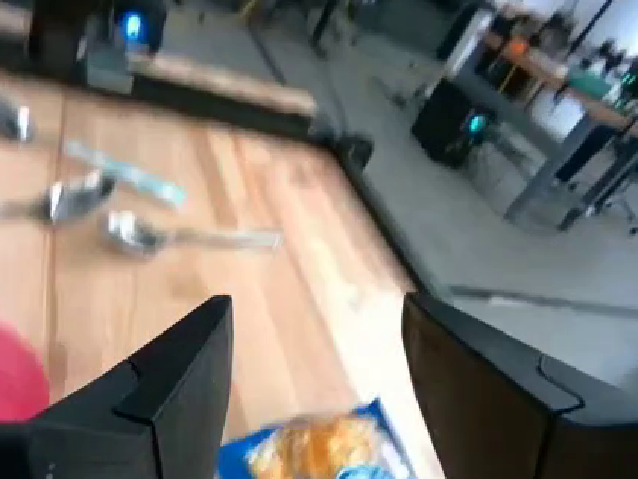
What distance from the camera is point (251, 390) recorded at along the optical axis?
0.34 meters

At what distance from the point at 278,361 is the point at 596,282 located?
3.23 meters

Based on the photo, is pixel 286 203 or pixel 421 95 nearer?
pixel 286 203

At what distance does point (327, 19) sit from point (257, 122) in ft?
14.31

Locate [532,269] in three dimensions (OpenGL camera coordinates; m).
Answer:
(1.186, -0.169, -2.852)

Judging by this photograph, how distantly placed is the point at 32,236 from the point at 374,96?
4002mm

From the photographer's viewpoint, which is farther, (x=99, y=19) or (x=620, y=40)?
(x=620, y=40)

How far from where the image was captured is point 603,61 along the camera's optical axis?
3.22m

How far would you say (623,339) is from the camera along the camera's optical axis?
267.1cm

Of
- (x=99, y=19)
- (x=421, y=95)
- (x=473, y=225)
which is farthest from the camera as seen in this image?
(x=421, y=95)

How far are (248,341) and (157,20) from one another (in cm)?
197.0

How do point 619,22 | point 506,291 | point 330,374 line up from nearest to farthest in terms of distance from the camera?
point 330,374, point 506,291, point 619,22

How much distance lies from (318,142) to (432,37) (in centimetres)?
523.8

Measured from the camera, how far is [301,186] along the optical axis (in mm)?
599

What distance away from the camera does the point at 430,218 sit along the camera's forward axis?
9.217ft

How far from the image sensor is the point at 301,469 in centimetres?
25.7

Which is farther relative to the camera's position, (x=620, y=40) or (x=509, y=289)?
(x=620, y=40)

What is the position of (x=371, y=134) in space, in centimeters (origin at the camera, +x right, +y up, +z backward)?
(34.9, 71.3, -339.5)

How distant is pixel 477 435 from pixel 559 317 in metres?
2.77

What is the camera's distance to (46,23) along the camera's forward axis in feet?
1.58

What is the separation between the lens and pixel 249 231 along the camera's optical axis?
48.1 centimetres

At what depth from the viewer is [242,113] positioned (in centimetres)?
65.3

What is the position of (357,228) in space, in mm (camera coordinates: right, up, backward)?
(44, 13, -582)
